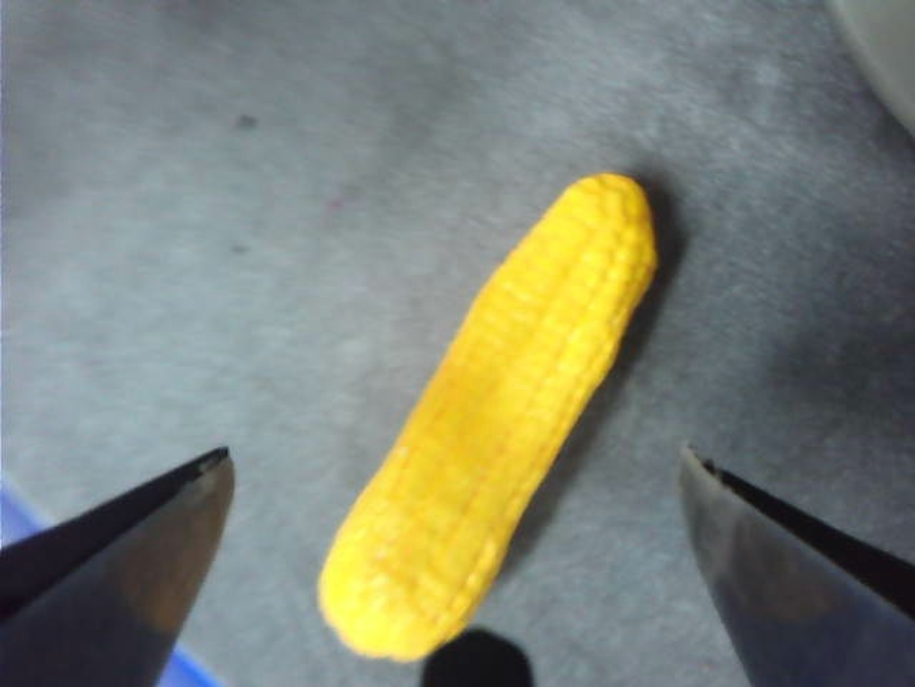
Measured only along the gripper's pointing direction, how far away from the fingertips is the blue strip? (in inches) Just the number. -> 3
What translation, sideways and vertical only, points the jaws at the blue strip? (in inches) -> left 6, down 3
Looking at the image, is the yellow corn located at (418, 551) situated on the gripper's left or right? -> left
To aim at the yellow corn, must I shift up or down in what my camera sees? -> down
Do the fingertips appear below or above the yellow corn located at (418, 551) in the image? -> above
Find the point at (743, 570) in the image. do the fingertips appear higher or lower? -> higher
